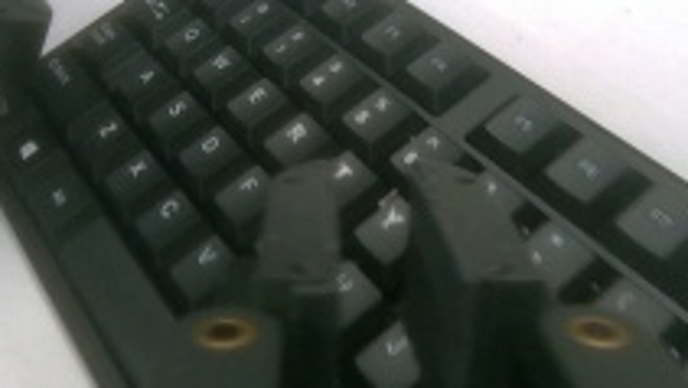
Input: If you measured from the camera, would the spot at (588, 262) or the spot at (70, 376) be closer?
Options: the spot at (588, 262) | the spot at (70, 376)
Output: the spot at (588, 262)
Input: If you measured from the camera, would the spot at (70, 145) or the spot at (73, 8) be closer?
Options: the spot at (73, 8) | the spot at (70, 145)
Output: the spot at (70, 145)
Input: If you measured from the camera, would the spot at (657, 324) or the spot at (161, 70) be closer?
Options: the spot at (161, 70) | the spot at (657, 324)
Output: the spot at (657, 324)
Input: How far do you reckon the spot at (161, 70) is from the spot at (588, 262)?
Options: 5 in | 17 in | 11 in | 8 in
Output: 5 in
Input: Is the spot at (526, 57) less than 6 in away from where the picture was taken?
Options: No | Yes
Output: No
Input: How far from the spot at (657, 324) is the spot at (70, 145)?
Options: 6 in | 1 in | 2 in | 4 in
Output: 6 in
